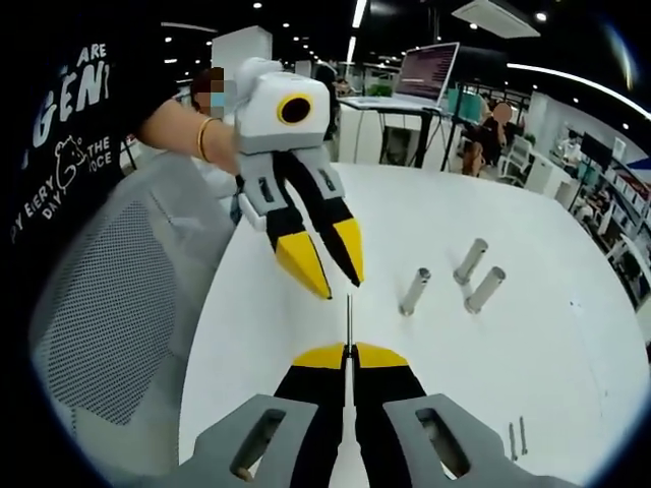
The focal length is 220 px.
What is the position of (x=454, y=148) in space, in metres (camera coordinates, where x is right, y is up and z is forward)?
(1.155, 0.998, 1.780)

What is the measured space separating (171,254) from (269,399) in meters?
0.25

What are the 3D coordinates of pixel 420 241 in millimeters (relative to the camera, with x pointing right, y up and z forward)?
(126, 10, 317)

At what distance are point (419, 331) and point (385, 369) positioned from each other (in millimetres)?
152

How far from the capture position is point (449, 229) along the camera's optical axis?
0.35 meters

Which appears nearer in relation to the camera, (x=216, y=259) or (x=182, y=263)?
(x=182, y=263)

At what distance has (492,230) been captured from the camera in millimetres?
355

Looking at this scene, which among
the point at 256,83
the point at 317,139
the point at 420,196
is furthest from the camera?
the point at 420,196

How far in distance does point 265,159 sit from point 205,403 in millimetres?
230

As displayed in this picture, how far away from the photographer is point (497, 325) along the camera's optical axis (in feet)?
0.67

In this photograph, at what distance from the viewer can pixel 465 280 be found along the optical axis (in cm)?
25.2

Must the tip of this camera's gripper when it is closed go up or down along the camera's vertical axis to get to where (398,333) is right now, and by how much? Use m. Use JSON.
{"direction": "down", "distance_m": 0.028}

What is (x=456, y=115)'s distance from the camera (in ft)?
4.31

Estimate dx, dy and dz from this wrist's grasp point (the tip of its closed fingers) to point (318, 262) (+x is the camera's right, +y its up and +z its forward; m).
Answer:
(-0.017, 0.052, 0.011)

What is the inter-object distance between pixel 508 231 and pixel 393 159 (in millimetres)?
2138

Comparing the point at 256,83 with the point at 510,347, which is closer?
the point at 256,83

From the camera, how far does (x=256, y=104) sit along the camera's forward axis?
0.12 meters

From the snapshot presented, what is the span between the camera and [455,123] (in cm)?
136.4

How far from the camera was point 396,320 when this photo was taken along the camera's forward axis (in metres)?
0.22

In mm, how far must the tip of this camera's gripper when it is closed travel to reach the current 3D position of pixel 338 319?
93

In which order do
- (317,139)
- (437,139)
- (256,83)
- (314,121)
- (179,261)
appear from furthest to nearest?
(437,139), (179,261), (317,139), (314,121), (256,83)

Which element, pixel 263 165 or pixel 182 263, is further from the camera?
pixel 182 263

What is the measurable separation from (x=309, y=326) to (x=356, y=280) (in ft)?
0.31

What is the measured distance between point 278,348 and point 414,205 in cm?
34.3

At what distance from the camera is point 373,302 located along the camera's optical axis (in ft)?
0.77

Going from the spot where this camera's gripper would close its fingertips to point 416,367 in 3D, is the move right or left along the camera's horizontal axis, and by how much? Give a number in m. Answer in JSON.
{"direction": "right", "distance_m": 0.071}

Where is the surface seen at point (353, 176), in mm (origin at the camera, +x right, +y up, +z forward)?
(33, 167, 481)
